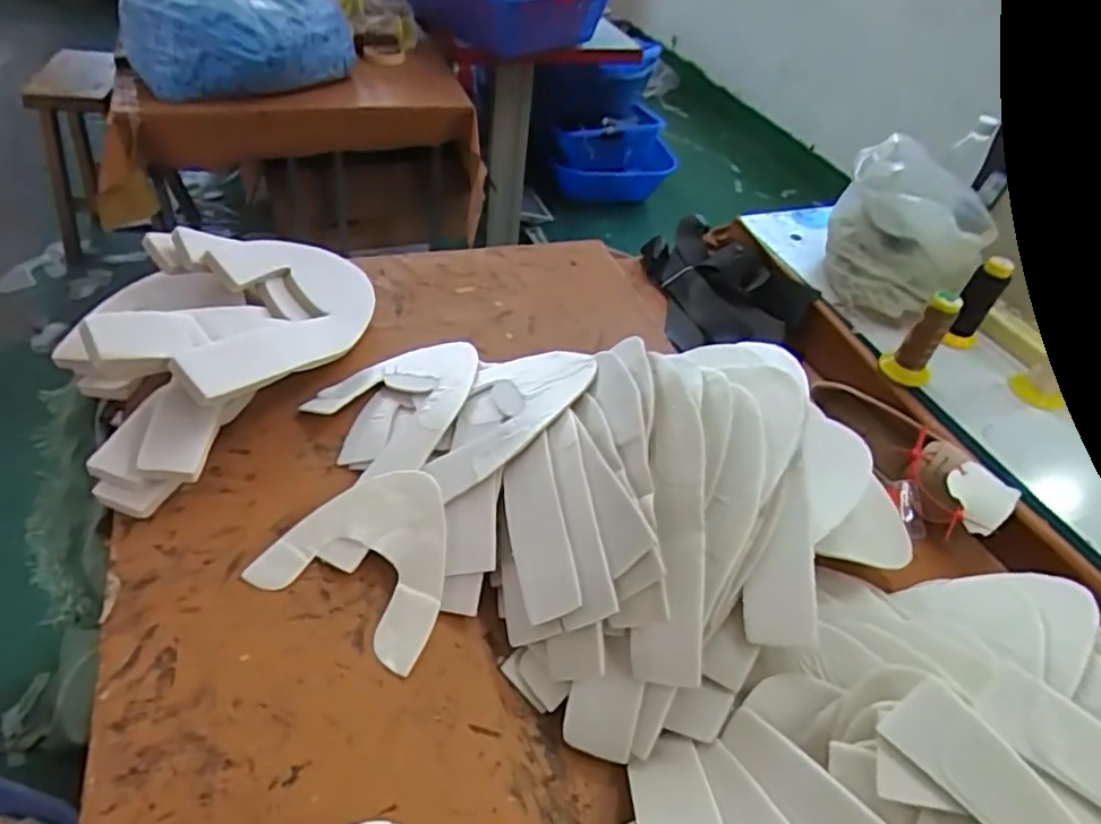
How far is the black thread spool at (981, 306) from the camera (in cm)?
89.6
